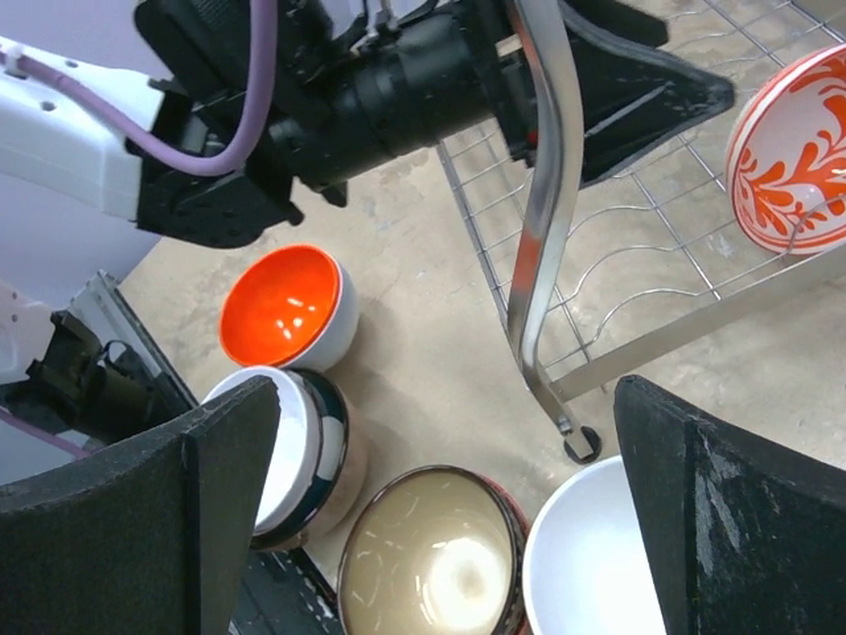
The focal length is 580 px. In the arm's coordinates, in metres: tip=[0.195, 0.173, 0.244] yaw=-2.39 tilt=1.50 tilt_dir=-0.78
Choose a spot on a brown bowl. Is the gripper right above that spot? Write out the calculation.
Brown bowl: pixel (431, 561)
Where the gripper would land: (620, 547)
Offset right in the image ≈ -0.116 m
Offset up in the image ≈ 0.005 m (as if seen from straight overhead; perspective puts the point's pixel below the landing spot)
Image right, in the arm's axes = (cos(yaw), sin(yaw)) = (cos(-2.39), sin(-2.39)) = (-0.731, -0.683)
Image up, in the arm's axes = (-sin(yaw), cos(yaw)) = (0.683, -0.731)
Move = offset right * image right + offset up * image up = -0.116 * (-0.731, -0.683) + 0.005 * (0.683, -0.731) = (0.088, 0.076) m
New position = tip + move = (0.195, 0.173) + (0.088, 0.076) = (0.283, 0.249) m
Length of the move = sqrt(0.088^2 + 0.076^2) = 0.116 m
Lined up (within 0.02 m)? 0.116 >= 0.02, so no
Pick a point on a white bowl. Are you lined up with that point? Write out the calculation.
White bowl: pixel (587, 574)
Where the gripper would land: (620, 547)
Offset right in the image ≈ -0.016 m
Offset up in the image ≈ -0.014 m
Image right, in the arm's axes = (cos(yaw), sin(yaw)) = (cos(-2.39), sin(-2.39)) = (-0.731, -0.683)
Image up, in the arm's axes = (-sin(yaw), cos(yaw)) = (0.683, -0.731)
Move = offset right * image right + offset up * image up = -0.016 * (-0.731, -0.683) + (-0.014) * (0.683, -0.731) = (0.002, 0.021) m
New position = tip + move = (0.195, 0.173) + (0.002, 0.021) = (0.197, 0.194) m
Length of the move = sqrt(0.002^2 + 0.021^2) = 0.021 m
Lined up (within 0.02 m)? 0.021 >= 0.02, so no
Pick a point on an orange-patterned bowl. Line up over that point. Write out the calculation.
Orange-patterned bowl: pixel (844, 126)
Where the gripper would land: (620, 547)
Offset right in the image ≈ 0.168 m
Offset up in the image ≈ 0.200 m
Image right, in the arm's axes = (cos(yaw), sin(yaw)) = (cos(-2.39), sin(-2.39)) = (-0.731, -0.683)
Image up, in the arm's axes = (-sin(yaw), cos(yaw)) = (0.683, -0.731)
Move = offset right * image right + offset up * image up = 0.168 * (-0.731, -0.683) + 0.200 * (0.683, -0.731) = (0.014, -0.261) m
New position = tip + move = (0.195, 0.173) + (0.014, -0.261) = (0.209, -0.088) m
Length of the move = sqrt(0.014^2 + (-0.261)^2) = 0.261 m
Already lined up (within 0.02 m)? 0.261 >= 0.02, so no
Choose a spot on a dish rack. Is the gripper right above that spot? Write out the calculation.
Dish rack: pixel (633, 274)
Where the gripper would land: (620, 547)
Offset right in the image ≈ 0.035 m
Offset up in the image ≈ 0.192 m
Image right, in the arm's axes = (cos(yaw), sin(yaw)) = (cos(-2.39), sin(-2.39)) = (-0.731, -0.683)
Image up, in the arm's axes = (-sin(yaw), cos(yaw)) = (0.683, -0.731)
Move = offset right * image right + offset up * image up = 0.035 * (-0.731, -0.683) + 0.192 * (0.683, -0.731) = (0.106, -0.164) m
New position = tip + move = (0.195, 0.173) + (0.106, -0.164) = (0.301, 0.009) m
Length of the move = sqrt(0.106^2 + (-0.164)^2) = 0.195 m
Lined up (within 0.02 m)? 0.195 >= 0.02, so no
